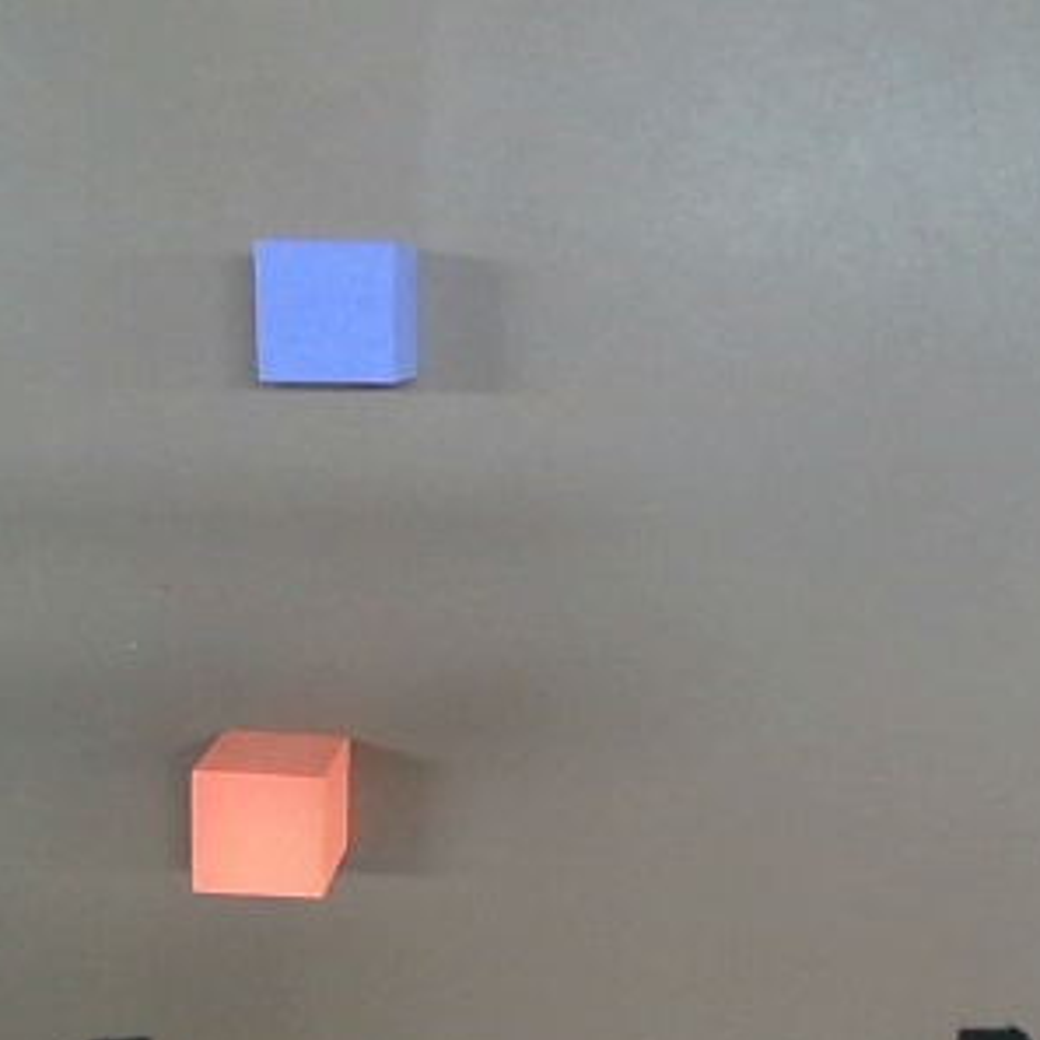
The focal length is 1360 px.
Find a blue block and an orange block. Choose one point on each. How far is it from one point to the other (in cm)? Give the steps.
Blue block: pixel (334, 295), depth ≈ 57.2 cm
Orange block: pixel (271, 793), depth ≈ 62.5 cm
Offset in the image plane ≈ 22.3 cm
Depth offset = 62.5 - 57.2 = 5.3 cm
Distance = √(offset in the image plane² + depth offset²) = √(22.3² + 5.3²) = 22.9 cm
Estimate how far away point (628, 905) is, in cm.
69.6
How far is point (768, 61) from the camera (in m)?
0.610
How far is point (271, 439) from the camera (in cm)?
64.7
